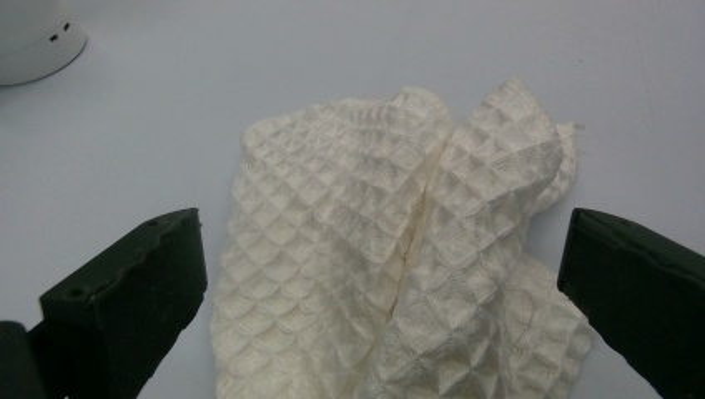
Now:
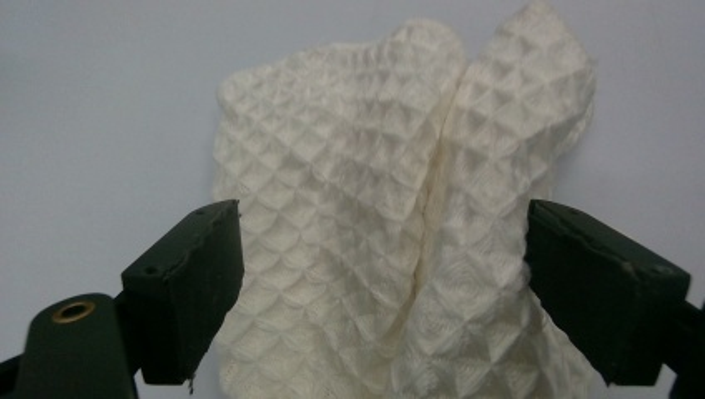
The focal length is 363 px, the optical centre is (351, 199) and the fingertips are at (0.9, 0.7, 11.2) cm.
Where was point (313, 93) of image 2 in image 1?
[322, 144]
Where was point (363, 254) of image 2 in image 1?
[348, 290]
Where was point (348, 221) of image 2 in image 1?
[340, 260]
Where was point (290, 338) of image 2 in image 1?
[279, 360]
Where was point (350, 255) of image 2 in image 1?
[338, 289]
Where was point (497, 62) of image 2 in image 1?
[477, 130]
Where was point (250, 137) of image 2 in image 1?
[264, 179]
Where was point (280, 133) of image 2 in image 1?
[289, 178]
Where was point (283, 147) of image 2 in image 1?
[291, 190]
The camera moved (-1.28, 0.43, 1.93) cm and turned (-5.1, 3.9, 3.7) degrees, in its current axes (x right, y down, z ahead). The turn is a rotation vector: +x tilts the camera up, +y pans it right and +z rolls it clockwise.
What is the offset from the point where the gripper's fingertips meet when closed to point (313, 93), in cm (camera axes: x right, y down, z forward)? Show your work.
Same point in image 1: (322, 144)
Lens distortion: small
With the camera's turn undone = (322, 144) rotated by (5.1, -3.9, -3.7) degrees = (292, 113)
Shift in x = 292 - 313 = -21 px
Pixels from centre = 292 - 351 = -59 px
Depth = (focal length × move right - pixels from centre × move ahead) / shift = (363 × (-1.28) - (-59) × 1.93) / (-21) = (-464.64 - (-113.87)) / (-21) = -350.77 / (-21) = 16.7 cm
Right of the camera = (x - centre x) × depth / focal length = (313 - 351) × 16.7 / 363 = -1.7 cm
Down from the camera = (y - centre y) × depth / focal length = (93 - 199) × 16.7 / 363 = -4.9 cm
Offset = (right, down, depth) - fingertips = (-1.7, -4.9, 16.7) - (0.9, 0.7, 11.2) = (-2.6, -5.6, 5.5) cm
Would the fingertips close on that exact spot? no
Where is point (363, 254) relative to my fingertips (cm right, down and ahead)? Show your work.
Same point in image 1: (348, 290)
Lens distortion: small
With the camera's turn undone = (348, 290) rotated by (5.1, -3.9, -3.7) degrees = (328, 257)
Shift in x = 328 - 363 = -35 px
Pixels from centre = 328 - 351 = -23 px
Depth = (focal length × move right - pixels from centre × move ahead) / shift = (363 × (-1.28) - (-23) × 1.93) / (-35) = (-464.64 - (-44.39)) / (-35) = -420.25 / (-35) = 12.0 cm
Right of the camera = (x - centre x) × depth / focal length = (363 - 351) × 12.0 / 363 = 0.4 cm
Down from the camera = (y - centre y) × depth / focal length = (254 - 199) × 12.0 / 363 = 1.8 cm
Offset = (right, down, depth) - fingertips = (0.4, 1.8, 12.0) - (0.9, 0.7, 11.2) = (-0.5, 1.1, 0.8) cm
Would the fingertips close on that exact spot? maybe
